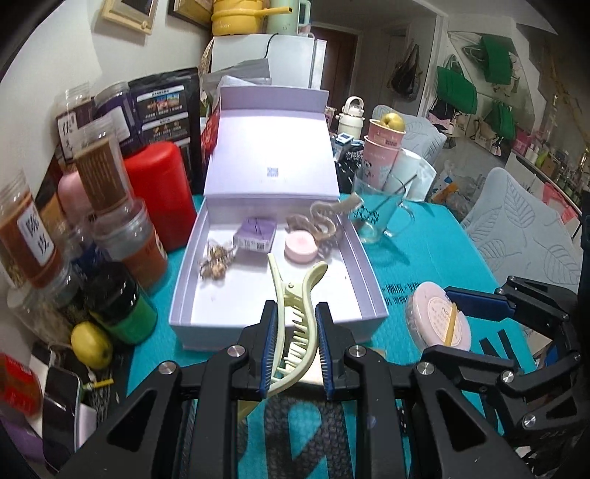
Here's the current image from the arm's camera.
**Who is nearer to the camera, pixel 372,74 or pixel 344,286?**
pixel 344,286

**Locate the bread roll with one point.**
This photo doesn't show any bread roll.

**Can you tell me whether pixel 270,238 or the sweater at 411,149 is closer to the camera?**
I can't see the sweater here.

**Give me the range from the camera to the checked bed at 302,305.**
I can't spot any checked bed.

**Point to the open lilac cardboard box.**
191,294

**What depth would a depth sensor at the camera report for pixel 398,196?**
about 0.308 metres

